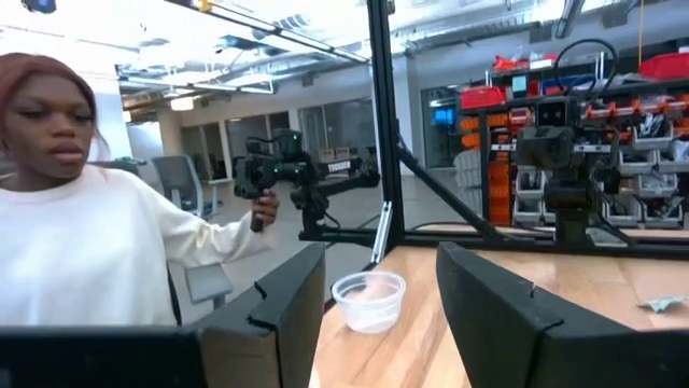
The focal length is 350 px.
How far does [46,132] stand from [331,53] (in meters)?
5.236

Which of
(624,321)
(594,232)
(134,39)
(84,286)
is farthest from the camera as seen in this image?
(134,39)

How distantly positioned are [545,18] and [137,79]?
5.829m

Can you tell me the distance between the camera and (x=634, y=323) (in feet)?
1.409

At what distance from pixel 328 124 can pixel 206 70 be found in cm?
204.7

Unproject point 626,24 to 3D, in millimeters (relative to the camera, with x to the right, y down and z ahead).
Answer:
(3223, -2004, 3984)

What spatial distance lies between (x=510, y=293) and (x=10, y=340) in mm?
77

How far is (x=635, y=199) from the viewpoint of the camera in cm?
195.4

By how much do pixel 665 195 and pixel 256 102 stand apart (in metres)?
5.055

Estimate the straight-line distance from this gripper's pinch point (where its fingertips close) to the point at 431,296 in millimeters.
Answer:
488

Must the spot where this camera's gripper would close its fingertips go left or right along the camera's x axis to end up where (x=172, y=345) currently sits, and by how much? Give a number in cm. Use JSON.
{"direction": "left", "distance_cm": 2.8}

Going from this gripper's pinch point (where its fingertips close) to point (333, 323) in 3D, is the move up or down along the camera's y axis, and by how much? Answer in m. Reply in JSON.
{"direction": "down", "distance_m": 0.165}

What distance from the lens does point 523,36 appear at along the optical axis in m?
4.829

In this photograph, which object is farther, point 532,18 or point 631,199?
point 532,18

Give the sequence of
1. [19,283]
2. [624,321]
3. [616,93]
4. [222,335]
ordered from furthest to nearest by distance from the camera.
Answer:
1. [616,93]
2. [19,283]
3. [624,321]
4. [222,335]

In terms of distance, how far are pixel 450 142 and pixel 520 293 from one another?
5589 millimetres

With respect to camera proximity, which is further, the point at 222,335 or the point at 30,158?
the point at 30,158

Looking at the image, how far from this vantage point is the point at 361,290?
574 millimetres

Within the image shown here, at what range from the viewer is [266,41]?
475.3 centimetres

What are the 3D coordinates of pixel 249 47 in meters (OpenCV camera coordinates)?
(-1.428, -2.203, 5.099)

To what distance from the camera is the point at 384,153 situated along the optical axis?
799 millimetres

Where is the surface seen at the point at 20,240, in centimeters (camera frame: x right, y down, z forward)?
(-52.7, 6.9, 55.9)

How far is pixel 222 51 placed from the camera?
5.147 m

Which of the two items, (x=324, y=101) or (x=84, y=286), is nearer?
(x=84, y=286)

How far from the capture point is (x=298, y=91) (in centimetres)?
549.2

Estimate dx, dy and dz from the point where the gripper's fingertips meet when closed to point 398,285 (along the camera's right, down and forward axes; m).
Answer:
(0.069, 0.114, 0.422)

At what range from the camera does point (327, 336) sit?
0.479 m
